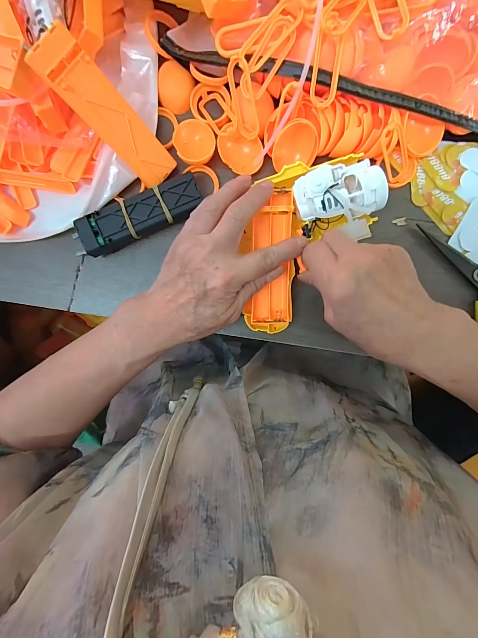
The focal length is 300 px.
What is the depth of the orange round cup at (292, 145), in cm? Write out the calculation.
Opposite edges: (308, 120), (277, 172)
Physical size: about 5.2 cm
Size in the image = sqrt((308 - 277)^2 + (172 - 120)^2) = 61 px
Distance = focal length * physical size / size in the image = 300 * 5.2 / 61 = 25.6 cm
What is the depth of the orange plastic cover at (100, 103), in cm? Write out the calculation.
Opposite edges: (39, 39), (171, 172)
Physical size: about 14.3 cm
Size in the image = sqrt((171 - 39)^2 + (172 - 39)^2) = 187 px
Distance = focal length * physical size / size in the image = 300 * 14.3 / 187 = 22.9 cm
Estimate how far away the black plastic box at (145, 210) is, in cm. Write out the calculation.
Opposite edges: (80, 242), (198, 189)
Physical size: about 11.3 cm
Size in the image = sqrt((198 - 80)^2 + (242 - 189)^2) = 129 px
Distance = focal length * physical size / size in the image = 300 * 11.3 / 129 = 26.3 cm
